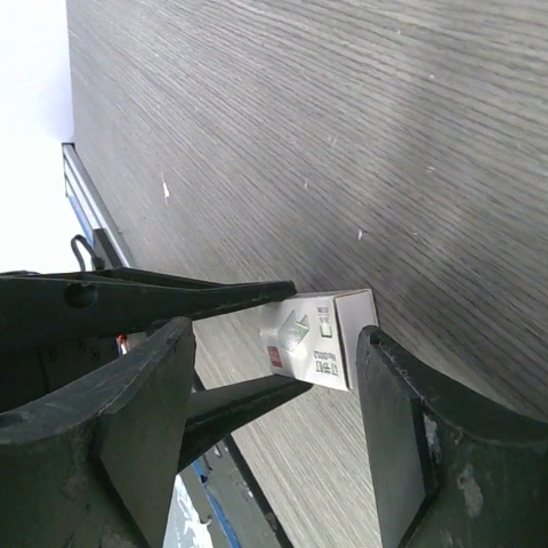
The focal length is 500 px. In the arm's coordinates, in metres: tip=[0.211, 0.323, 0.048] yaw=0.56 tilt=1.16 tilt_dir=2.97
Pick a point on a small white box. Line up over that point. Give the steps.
Small white box: pixel (312, 324)
Going straight down, the gripper lands at: (330, 320)
Gap right in the picture: about -0.008 m
Gap up in the picture: about -0.004 m
Picture right, in the arm's axes = (cos(yaw), sin(yaw)) = (cos(0.56), sin(0.56)) = (0.847, 0.531)
Picture up, in the arm's axes = (-sin(yaw), cos(yaw)) = (-0.531, 0.847)
Move = gap right * picture right + gap up * picture up = -0.008 * (0.847, 0.531) + (-0.004) * (-0.531, 0.847) = (-0.005, -0.008) m
Target = tip + move = (0.211, 0.323) + (-0.005, -0.008) = (0.206, 0.315) m
Length of the move = sqrt((-0.005)^2 + (-0.008)^2) = 0.009 m
Lined up already (within 0.02 m)? 0.009 < 0.02, so yes
